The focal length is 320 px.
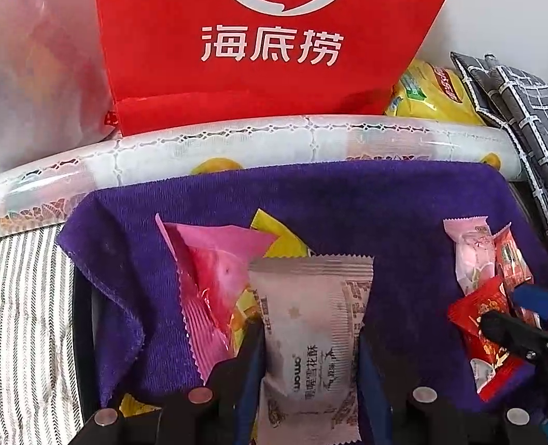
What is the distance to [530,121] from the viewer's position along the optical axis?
22.2 cm

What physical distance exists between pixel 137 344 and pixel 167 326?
0.070 ft

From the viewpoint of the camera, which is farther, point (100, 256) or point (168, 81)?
point (168, 81)

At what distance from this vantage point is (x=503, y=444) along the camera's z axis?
4.5 centimetres

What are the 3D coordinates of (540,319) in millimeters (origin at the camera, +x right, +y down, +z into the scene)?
(174, 60, 147)

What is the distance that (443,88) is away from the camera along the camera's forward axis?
300mm

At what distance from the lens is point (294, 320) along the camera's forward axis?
0.340 ft

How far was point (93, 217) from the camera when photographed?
0.533 feet

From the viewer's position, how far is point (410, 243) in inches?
8.32

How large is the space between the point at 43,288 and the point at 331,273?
18.6cm

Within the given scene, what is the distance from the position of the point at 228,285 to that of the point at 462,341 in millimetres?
156

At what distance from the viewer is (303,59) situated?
203mm

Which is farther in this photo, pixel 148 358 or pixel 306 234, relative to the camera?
pixel 306 234

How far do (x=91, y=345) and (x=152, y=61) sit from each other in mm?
175

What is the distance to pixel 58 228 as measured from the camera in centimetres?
19.5

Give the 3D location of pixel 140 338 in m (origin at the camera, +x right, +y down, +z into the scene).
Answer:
(-0.072, 0.058, 0.150)

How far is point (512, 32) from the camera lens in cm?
30.2

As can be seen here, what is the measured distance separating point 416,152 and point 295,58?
0.115m

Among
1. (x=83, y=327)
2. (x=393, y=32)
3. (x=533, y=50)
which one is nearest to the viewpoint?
(x=83, y=327)

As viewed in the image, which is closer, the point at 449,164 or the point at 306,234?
the point at 306,234

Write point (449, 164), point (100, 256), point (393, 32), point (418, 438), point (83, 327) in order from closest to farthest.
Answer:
point (418, 438) < point (83, 327) < point (100, 256) < point (393, 32) < point (449, 164)

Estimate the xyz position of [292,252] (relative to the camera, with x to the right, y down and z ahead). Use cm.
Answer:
(0.8, 1.3, 13.9)

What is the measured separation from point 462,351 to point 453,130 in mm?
185
